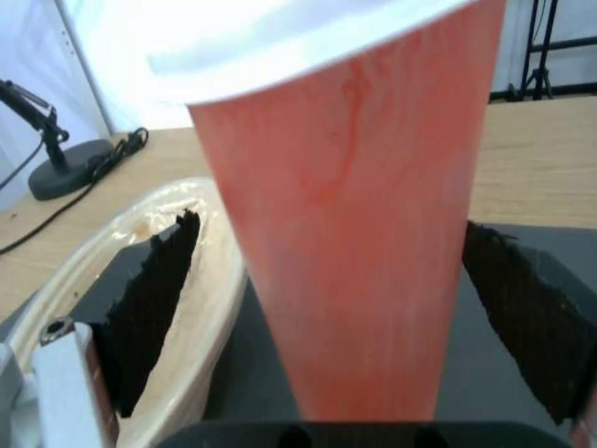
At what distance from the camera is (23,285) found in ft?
1.156

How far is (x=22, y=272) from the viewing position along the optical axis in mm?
371

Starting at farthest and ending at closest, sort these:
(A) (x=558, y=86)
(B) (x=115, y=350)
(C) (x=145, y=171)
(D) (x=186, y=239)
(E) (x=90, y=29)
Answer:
(A) (x=558, y=86) > (E) (x=90, y=29) > (C) (x=145, y=171) > (D) (x=186, y=239) > (B) (x=115, y=350)

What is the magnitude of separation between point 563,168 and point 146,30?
68.3 centimetres

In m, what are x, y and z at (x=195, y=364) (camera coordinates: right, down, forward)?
(-0.050, 0.050, 0.145)

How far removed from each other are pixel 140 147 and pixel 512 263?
25.43 inches

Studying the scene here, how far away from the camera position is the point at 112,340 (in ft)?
0.234

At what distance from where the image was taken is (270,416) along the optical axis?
0.200 meters

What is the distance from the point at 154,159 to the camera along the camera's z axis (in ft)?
1.782

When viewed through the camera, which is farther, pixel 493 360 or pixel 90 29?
pixel 90 29

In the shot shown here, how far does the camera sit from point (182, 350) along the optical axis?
22.9cm

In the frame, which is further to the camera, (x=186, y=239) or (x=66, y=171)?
(x=66, y=171)

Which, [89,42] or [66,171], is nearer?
[66,171]

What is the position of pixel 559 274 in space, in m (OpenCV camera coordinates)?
(0.071, 0.010, 0.082)

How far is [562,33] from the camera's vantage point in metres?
2.145

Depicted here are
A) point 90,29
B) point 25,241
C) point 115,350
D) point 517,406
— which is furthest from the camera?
point 90,29

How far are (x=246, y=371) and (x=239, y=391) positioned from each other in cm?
1.2

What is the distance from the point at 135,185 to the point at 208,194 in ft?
0.921

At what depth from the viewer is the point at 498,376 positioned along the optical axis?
19.2 centimetres

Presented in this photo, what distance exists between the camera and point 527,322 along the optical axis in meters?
0.085

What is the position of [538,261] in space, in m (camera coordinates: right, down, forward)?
(0.069, 0.008, 0.086)

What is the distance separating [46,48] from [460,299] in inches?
34.10
